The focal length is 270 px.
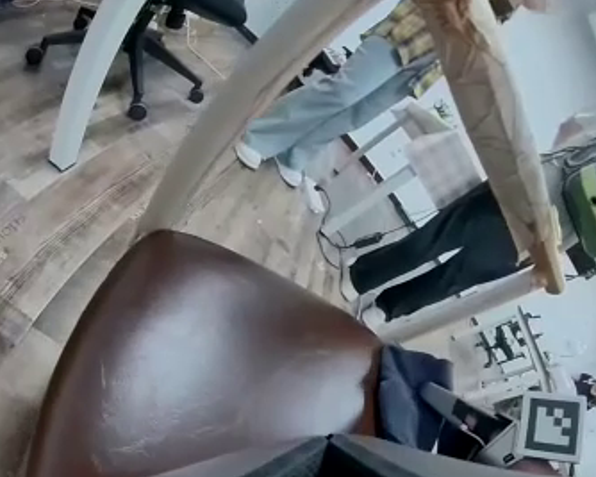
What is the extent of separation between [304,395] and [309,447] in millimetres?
138

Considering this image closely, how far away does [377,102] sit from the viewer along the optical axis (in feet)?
3.82

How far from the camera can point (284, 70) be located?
0.14 metres

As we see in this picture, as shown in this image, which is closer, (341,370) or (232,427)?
(232,427)

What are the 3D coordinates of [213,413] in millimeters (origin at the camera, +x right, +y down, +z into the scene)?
(-59, 111, 148)

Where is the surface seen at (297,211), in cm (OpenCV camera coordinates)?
(-0.5, -12.9, 131.5)

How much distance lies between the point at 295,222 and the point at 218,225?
43.8 cm

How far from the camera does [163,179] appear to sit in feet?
0.64

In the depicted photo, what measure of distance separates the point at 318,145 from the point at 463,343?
2.83 meters

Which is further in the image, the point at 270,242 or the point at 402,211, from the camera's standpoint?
the point at 402,211

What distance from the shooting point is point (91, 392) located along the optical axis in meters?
0.11

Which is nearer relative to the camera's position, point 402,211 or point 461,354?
point 461,354

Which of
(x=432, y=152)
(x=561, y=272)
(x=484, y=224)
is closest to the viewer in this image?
(x=561, y=272)

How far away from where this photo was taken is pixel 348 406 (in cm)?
23.1

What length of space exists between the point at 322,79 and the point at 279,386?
1.18m

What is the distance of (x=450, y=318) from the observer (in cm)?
31.8

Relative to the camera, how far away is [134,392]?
0.13 metres

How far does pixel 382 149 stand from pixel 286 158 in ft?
6.25

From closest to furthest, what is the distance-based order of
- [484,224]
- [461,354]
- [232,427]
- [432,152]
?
1. [232,427]
2. [484,224]
3. [432,152]
4. [461,354]

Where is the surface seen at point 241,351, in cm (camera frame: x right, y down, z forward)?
(-4.5, 8.5, 19.3)

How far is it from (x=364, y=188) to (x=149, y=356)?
256.6cm

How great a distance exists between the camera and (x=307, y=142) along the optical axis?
131.8cm

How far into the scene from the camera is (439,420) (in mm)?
244
